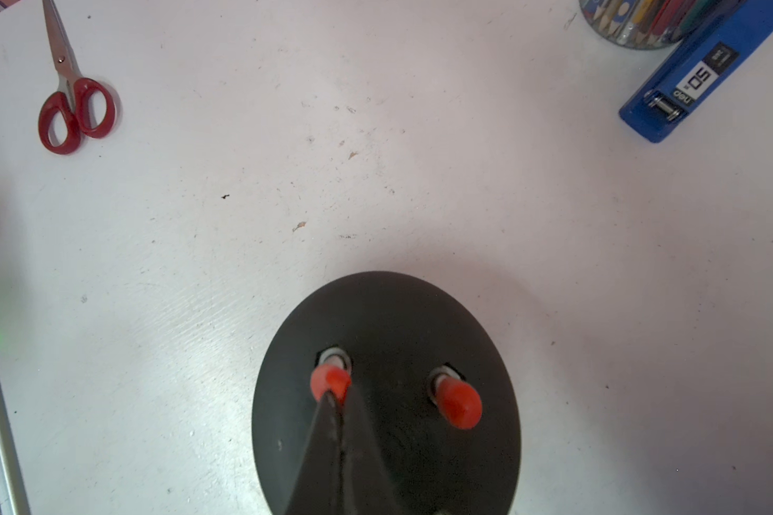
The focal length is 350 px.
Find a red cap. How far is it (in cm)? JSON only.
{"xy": [458, 400], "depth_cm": 10.5}
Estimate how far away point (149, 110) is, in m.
0.297
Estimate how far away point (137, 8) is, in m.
0.326
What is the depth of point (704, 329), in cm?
22.1
